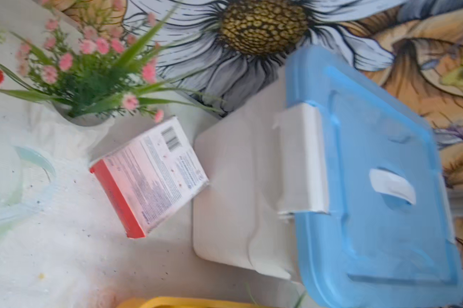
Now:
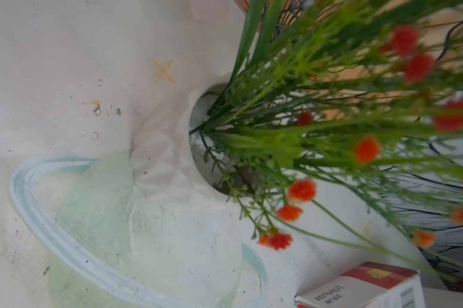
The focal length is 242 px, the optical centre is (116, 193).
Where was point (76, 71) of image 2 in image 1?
out of view
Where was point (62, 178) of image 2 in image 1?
out of view
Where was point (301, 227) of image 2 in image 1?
hidden
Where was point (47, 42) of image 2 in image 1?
out of view
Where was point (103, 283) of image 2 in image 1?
out of view
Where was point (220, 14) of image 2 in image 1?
out of view
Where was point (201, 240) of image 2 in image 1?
out of view
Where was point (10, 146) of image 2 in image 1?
out of view
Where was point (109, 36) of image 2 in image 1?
out of view
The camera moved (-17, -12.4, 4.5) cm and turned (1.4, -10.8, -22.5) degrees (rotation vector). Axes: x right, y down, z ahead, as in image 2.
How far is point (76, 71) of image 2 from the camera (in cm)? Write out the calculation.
Same point in image 1: out of view, so can't triangulate
Depth: about 21.2 cm
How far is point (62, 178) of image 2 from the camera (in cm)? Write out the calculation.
Same point in image 1: out of view, so can't triangulate
Depth: about 20.3 cm
